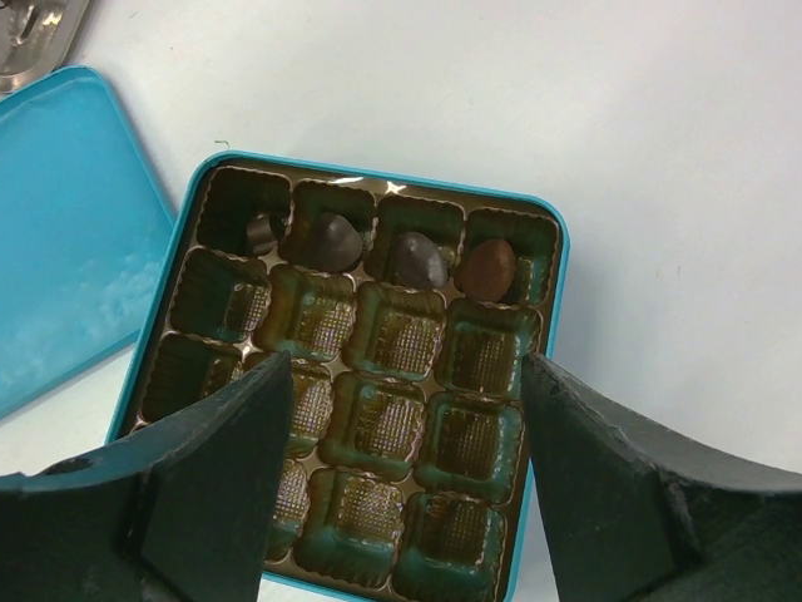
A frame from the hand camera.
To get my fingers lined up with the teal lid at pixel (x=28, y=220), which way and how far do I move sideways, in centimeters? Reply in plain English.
The side offset from the fingertips to the teal lid at pixel (x=28, y=220) works out to 23.3 centimeters to the left.
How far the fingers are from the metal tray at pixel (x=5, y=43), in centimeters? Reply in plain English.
From the fingertips, the distance to the metal tray at pixel (x=5, y=43) comes to 39.9 centimeters.
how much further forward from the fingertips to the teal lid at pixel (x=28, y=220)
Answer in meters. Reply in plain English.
Projected onto the approach axis, the distance from the fingertips to the teal lid at pixel (x=28, y=220) comes to 0.166 meters.
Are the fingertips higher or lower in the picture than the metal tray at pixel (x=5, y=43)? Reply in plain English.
In the picture, the fingertips appear lower than the metal tray at pixel (x=5, y=43).
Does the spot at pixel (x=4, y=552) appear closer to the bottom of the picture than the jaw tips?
Yes.
